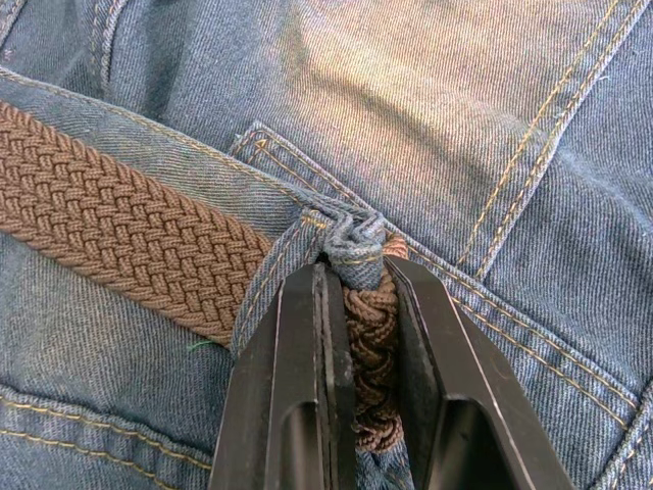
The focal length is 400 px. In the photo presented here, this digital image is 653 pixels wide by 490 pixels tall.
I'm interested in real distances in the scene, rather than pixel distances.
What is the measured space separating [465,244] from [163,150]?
9.7 centimetres

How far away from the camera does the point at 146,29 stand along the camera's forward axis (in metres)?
0.146

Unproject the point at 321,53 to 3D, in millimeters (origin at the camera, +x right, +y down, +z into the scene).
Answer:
(-1, -69, 148)

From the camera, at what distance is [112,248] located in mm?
105

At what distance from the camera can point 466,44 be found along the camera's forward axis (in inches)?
5.70

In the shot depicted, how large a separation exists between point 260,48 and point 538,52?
99mm

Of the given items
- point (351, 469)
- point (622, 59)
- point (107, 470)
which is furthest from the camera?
point (622, 59)

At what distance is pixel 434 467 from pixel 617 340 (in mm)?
69

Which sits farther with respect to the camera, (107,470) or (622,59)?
(622,59)

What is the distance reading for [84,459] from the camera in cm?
9.6

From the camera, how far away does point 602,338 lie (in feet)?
0.329

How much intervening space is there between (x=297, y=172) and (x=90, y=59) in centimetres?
9.0

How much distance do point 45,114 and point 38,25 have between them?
0.068m

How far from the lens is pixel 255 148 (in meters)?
0.132

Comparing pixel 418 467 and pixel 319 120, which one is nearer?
pixel 418 467

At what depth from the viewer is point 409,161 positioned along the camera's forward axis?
5.04 inches

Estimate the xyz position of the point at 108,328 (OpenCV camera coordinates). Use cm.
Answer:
(-5.9, 2.4, 10.8)

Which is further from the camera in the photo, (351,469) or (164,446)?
(164,446)

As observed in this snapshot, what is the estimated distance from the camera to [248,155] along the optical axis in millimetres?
131

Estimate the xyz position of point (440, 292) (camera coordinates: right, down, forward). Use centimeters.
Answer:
(2.2, 1.0, 7.5)

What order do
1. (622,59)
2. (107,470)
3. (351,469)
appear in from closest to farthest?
(351,469) → (107,470) → (622,59)

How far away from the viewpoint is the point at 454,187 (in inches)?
4.78

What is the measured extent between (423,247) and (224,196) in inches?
2.36
